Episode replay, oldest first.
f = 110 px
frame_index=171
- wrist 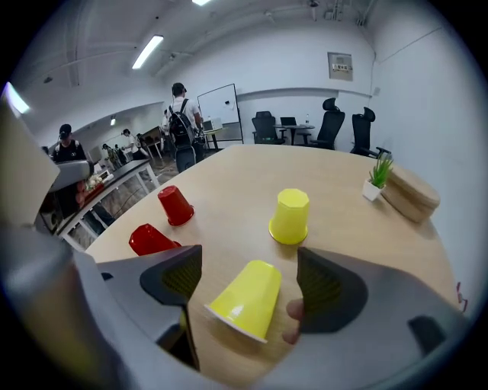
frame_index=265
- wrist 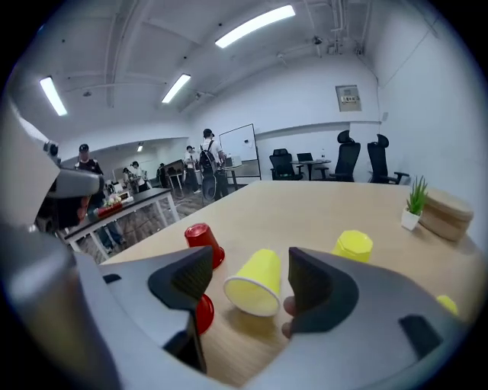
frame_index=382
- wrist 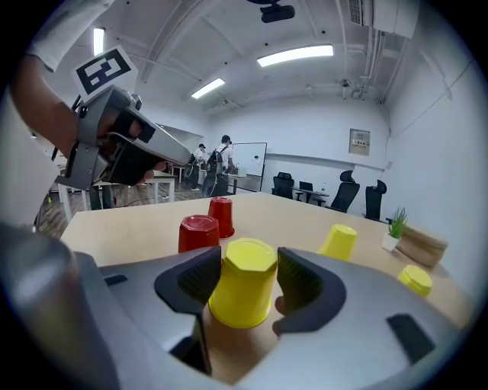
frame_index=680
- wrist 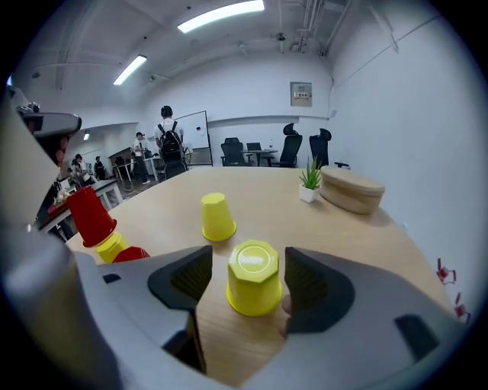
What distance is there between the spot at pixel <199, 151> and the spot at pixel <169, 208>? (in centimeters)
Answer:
297.7
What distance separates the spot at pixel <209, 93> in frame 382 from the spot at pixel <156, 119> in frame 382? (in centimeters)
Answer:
196.5
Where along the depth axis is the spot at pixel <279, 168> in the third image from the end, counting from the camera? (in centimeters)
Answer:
248.1
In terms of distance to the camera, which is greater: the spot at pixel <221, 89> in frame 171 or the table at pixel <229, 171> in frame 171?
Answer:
spot at pixel <221, 89> in frame 171
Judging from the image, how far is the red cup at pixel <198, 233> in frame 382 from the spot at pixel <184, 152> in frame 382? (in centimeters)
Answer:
10.7
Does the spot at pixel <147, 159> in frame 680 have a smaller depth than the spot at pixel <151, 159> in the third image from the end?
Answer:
Yes
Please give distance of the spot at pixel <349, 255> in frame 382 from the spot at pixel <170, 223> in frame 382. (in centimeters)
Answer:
38.5
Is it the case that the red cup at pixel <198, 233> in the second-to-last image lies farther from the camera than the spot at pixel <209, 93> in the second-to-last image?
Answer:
No
